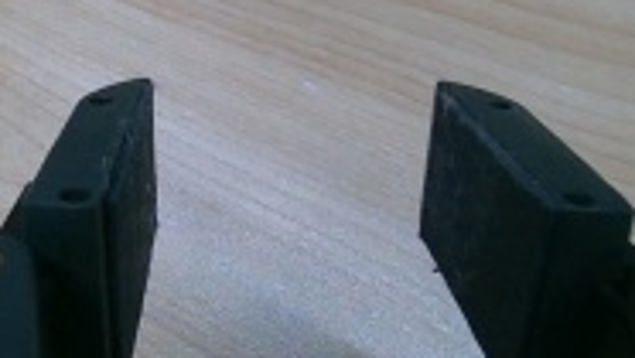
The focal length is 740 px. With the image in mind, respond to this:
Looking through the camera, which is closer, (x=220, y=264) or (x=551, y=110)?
(x=220, y=264)

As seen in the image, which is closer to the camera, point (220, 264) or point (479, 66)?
point (220, 264)

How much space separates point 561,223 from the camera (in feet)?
0.251

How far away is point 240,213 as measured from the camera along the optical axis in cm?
14.0

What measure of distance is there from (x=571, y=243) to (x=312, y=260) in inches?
2.55

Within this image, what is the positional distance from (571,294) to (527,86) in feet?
0.300

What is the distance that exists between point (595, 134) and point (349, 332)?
0.068 m

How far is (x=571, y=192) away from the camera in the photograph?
0.260 ft

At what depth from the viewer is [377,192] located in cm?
14.5

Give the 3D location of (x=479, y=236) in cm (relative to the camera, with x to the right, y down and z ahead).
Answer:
(1.9, 0.7, 9.2)

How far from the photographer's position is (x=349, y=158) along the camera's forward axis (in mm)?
149

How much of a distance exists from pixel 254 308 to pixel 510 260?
57mm

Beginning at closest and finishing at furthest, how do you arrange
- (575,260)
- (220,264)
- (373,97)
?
(575,260)
(220,264)
(373,97)

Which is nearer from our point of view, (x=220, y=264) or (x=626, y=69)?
(x=220, y=264)

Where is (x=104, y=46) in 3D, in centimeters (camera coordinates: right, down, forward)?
(-4.8, -3.0, 16.1)

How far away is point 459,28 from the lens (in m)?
0.172

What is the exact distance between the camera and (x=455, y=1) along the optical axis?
177 millimetres

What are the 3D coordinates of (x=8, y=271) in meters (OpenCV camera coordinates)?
(-0.029, 0.009, 0.067)

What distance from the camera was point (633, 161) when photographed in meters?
0.155

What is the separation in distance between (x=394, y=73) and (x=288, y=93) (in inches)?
0.94

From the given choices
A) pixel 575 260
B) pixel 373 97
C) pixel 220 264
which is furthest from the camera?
pixel 373 97

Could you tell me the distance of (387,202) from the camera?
14.4 cm

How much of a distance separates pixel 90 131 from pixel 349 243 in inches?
2.51
